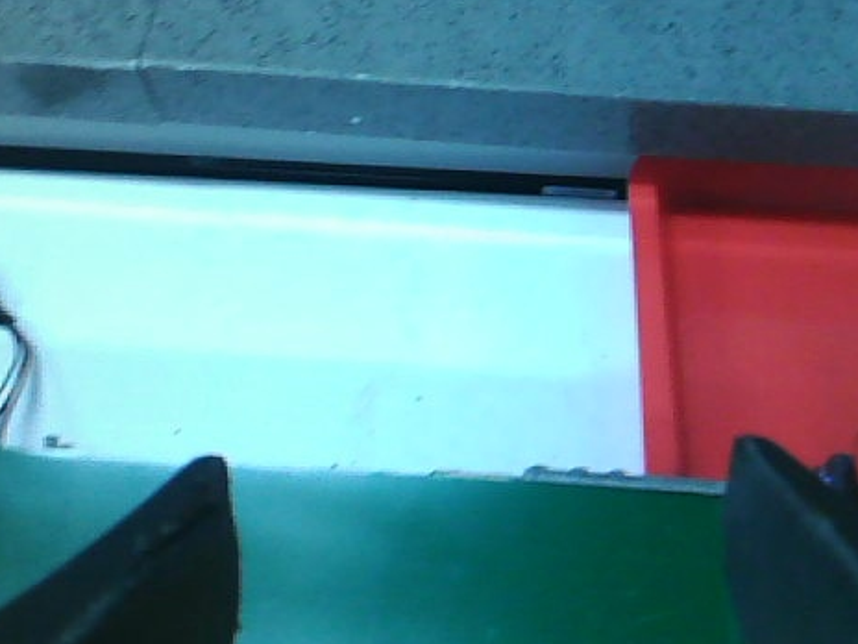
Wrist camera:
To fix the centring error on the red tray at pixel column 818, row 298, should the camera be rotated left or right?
right
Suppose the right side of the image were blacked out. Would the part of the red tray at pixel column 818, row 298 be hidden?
yes
